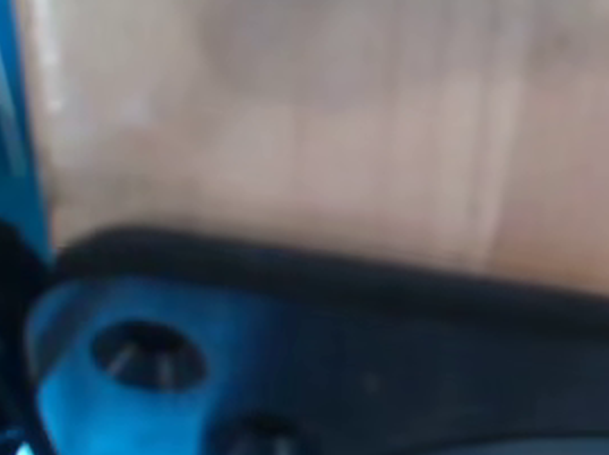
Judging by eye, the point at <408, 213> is 13.0 centimetres from the camera.
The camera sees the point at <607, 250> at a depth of 12.9 centimetres.
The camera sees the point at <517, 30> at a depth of 11.3 centimetres.
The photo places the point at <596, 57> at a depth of 11.3 centimetres.
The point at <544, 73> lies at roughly 11.5 centimetres from the camera.
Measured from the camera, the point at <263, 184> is 13.1 centimetres away.
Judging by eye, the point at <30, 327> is 14.5 centimetres from the camera.
